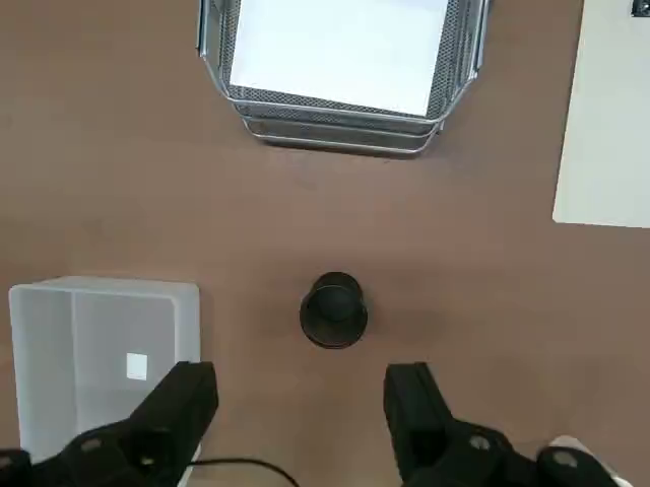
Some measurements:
Question: Verify: the file organizer at pixel (335, 127) has smaller depth from the camera than the little black cup at pixel (333, 309).
Answer: yep

Question: Which is farther away in this picture, the spot at pixel (27, 203) or the spot at pixel (329, 57)?
Answer: the spot at pixel (27, 203)

Question: Estimate the camera's range to the spot at pixel (522, 387). No need to be exact. Write numbers in words.
Answer: six hundred fifteen millimetres

Question: camera distance: the spot at pixel (248, 53) less than the spot at pixel (66, 42)?
Answer: yep

Question: In this picture, how far from the camera is the spot at pixel (355, 221)? No need to be exact. Write numbers in words.
Answer: five hundred ninety-three millimetres

Question: Depth of the spot at pixel (464, 152) from the viewer? No need to be exact. Write numbers in words.
Answer: five hundred sixty-eight millimetres

Question: How long would a straight line from the little black cup at pixel (333, 309) to the file organizer at pixel (335, 127) be? No need to be exact. Write numbers in words.
Answer: two hundred seventy-seven millimetres

